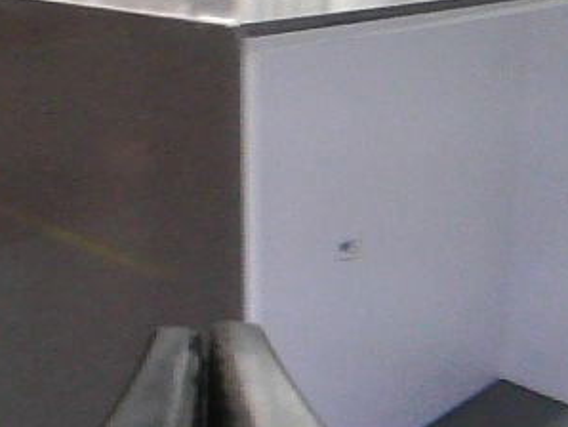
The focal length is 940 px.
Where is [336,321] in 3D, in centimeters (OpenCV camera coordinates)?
(8.5, 17.7, 158.2)

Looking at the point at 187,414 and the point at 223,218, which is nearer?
the point at 187,414

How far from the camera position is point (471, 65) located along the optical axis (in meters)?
1.74

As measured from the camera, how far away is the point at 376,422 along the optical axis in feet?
5.73

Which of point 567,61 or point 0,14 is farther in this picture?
point 567,61

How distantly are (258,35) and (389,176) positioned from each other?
29.73 inches

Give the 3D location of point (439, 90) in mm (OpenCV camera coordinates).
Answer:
(270, -216, 1669)

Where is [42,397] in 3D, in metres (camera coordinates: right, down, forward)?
(-0.326, 0.249, 1.268)

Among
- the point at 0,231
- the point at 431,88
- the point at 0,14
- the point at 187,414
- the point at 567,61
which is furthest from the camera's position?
the point at 567,61

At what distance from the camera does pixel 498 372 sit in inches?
82.62

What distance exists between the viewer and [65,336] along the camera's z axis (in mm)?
1193

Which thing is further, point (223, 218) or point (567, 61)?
point (567, 61)

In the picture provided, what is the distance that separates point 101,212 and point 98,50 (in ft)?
0.63

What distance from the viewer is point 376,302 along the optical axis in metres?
1.66

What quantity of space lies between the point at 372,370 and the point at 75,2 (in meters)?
0.94

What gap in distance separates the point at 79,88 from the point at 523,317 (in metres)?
1.31

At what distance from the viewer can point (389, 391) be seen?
5.772 ft

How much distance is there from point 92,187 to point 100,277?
11.2cm

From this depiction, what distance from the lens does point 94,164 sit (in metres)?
1.06

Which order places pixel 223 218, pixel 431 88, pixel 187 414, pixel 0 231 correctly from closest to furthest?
1. pixel 187 414
2. pixel 223 218
3. pixel 0 231
4. pixel 431 88

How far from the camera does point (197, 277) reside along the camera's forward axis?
3.292 ft

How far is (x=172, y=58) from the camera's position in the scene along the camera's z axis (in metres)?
0.94

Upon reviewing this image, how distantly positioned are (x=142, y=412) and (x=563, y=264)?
1.97 metres
